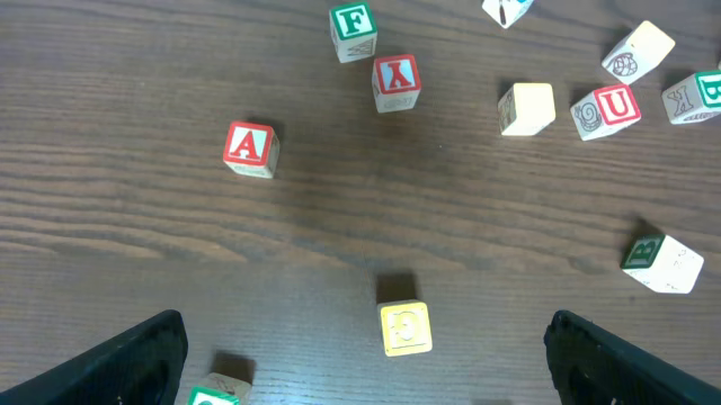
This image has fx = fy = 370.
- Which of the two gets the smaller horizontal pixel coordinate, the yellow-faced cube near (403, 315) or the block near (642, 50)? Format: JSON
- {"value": "the yellow-faced cube"}
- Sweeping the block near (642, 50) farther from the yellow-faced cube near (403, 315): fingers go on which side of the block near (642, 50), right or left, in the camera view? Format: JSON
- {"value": "left"}
